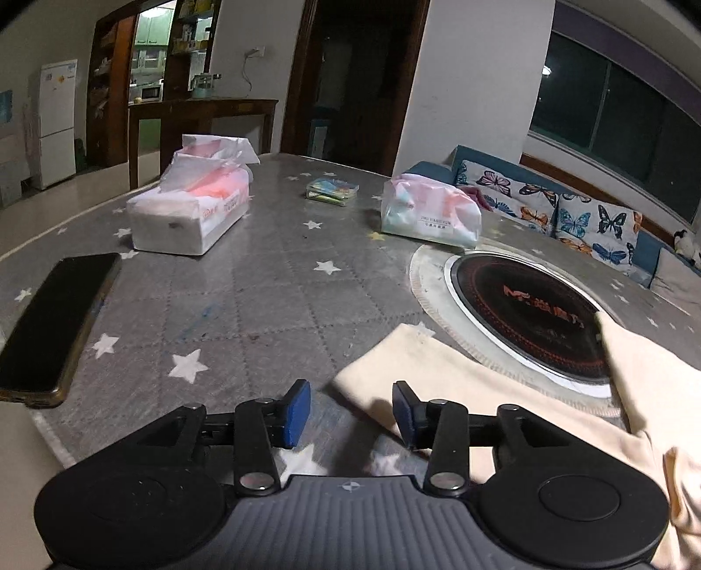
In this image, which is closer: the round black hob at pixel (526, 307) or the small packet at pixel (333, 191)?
The round black hob
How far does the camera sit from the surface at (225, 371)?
18.0 cm
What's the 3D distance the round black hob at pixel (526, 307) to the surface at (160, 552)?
36.4 cm
